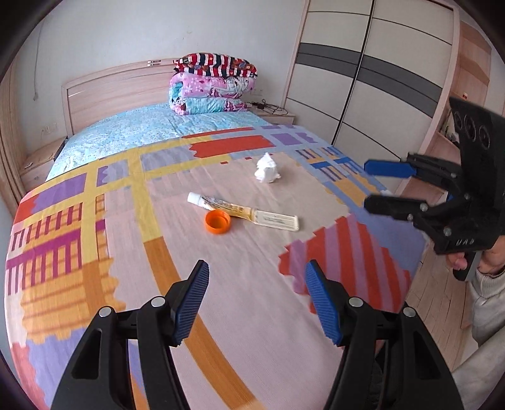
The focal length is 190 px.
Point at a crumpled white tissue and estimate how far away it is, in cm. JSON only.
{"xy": [267, 169], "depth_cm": 28.1}
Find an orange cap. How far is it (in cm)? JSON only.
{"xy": [217, 221], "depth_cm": 23.3}
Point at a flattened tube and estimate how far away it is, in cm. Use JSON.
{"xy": [243, 211], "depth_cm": 25.6}
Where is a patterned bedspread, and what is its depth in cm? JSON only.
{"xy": [95, 240], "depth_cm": 17.5}
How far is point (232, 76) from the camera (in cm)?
123.3
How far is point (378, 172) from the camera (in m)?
0.176
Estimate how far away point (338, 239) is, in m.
0.256
